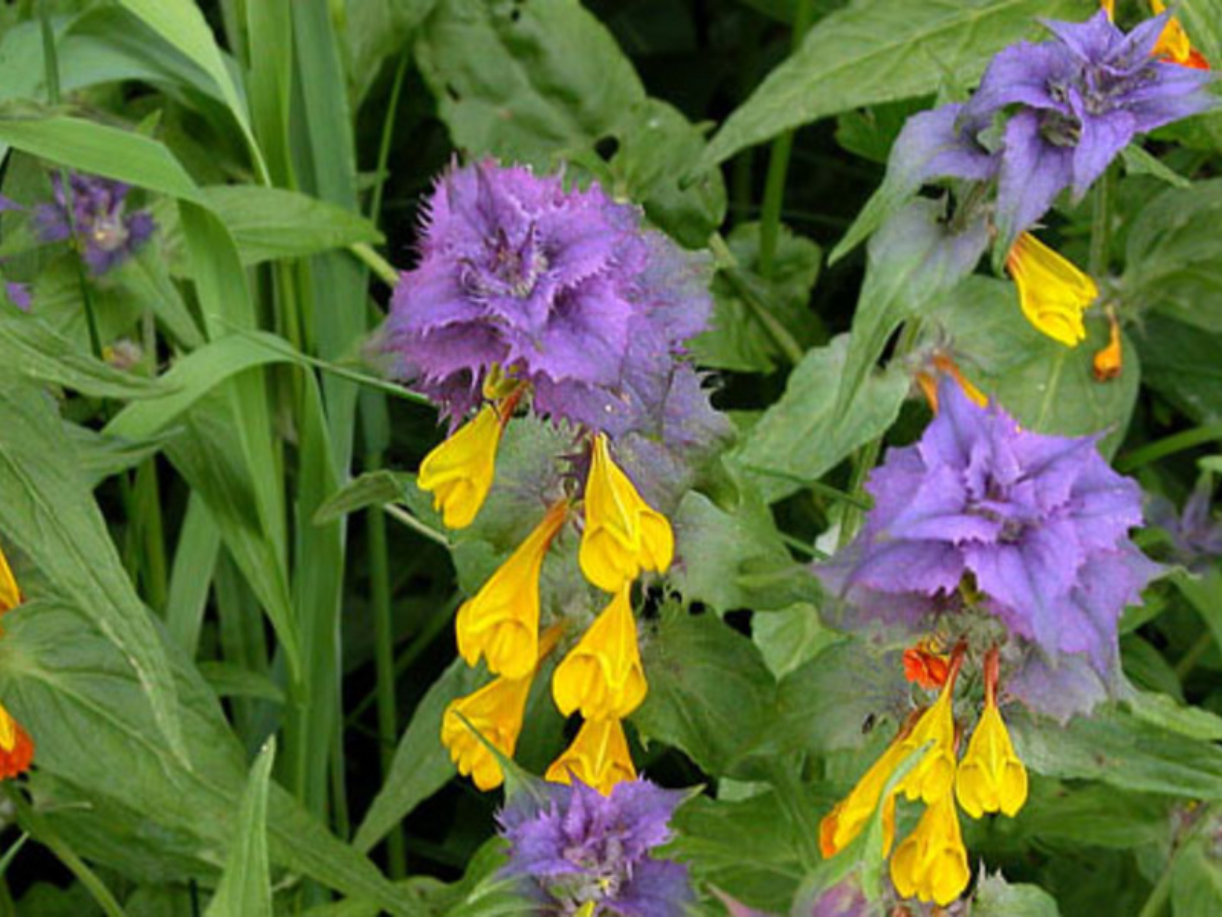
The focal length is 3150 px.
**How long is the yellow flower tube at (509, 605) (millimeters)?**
about 17 mm

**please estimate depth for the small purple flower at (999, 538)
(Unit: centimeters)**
about 26.3 cm

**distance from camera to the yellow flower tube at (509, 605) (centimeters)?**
about 28.8 cm

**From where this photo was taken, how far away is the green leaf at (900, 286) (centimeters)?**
about 30.8 cm

